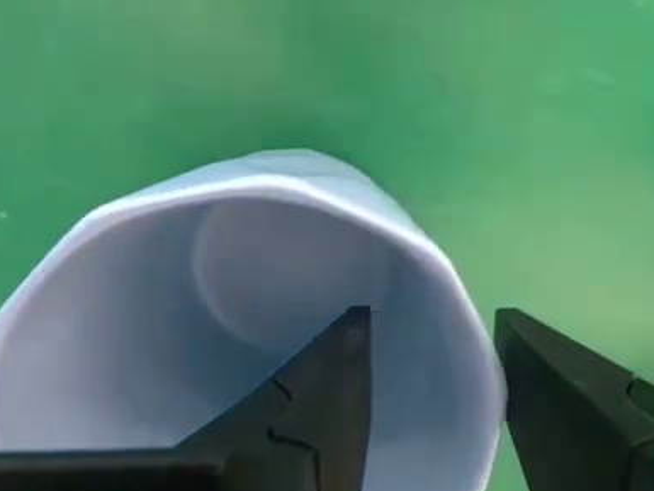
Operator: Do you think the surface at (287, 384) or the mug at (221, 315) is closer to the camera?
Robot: the surface at (287, 384)
